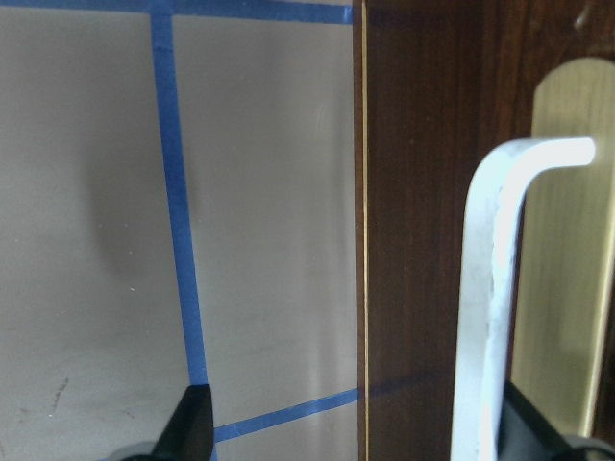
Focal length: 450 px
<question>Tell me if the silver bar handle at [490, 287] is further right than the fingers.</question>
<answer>yes</answer>
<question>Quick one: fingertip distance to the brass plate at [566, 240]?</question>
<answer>8.8 cm</answer>
